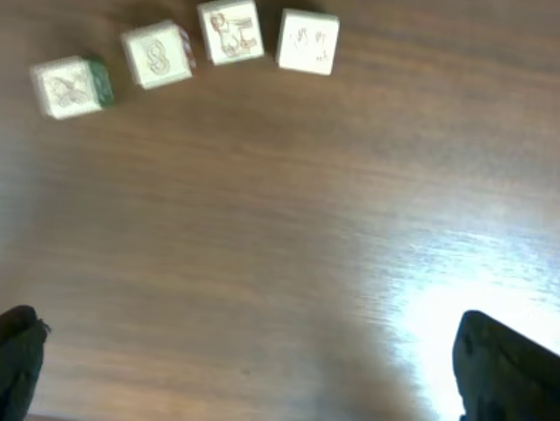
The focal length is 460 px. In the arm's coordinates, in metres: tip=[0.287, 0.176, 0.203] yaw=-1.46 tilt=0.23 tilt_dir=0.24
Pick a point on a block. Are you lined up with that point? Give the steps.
Block: pixel (229, 20)
Spot straight below the gripper: (258, 150)
Error right in the picture ≈ -0.016 m
Error up in the picture ≈ 0.080 m
Picture right, in the arm's axes = (cos(yaw), sin(yaw)) = (cos(-1.46), sin(-1.46)) = (0.111, -0.994)
Picture up, in the arm's axes = (-sin(yaw), cos(yaw)) = (0.994, 0.111)
Move = error right * picture right + error up * picture up = -0.016 * (0.111, -0.994) + 0.080 * (0.994, 0.111) = (0.078, 0.025) m
Goal = tip + move = (0.287, 0.176) + (0.078, 0.025) = (0.365, 0.201) m
Length of the move = sqrt(0.078^2 + 0.025^2) = 0.082 m
Lined up (within 0.02 m)? 0.082 >= 0.02, so no
